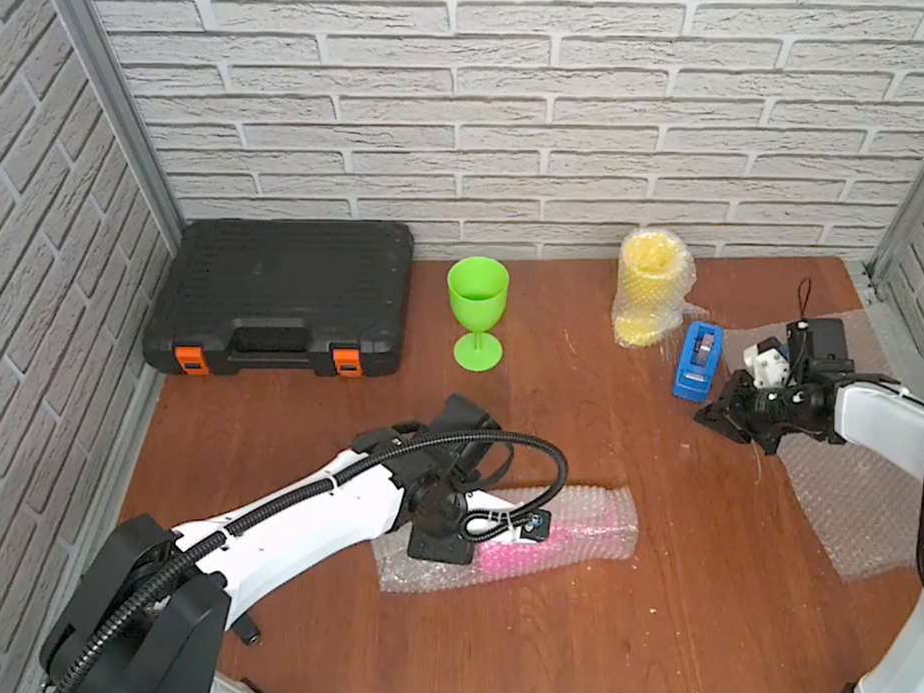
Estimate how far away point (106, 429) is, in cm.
102.5
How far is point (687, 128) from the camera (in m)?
1.07
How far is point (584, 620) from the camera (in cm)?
86.1
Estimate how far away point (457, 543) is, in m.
0.76
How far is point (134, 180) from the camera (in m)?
1.09
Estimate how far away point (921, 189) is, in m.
1.11
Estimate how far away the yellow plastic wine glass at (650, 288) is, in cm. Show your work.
Endpoints: (646, 344), (653, 233)
Physical span ~ 17.4 cm
Span in the image = sqrt((653 - 646)**2 + (344 - 233)**2) = 111 px
Focal length ~ 720 px
Depth = focal length * physical span / span in the image = 720 * 17.4 / 111 = 112.9 cm
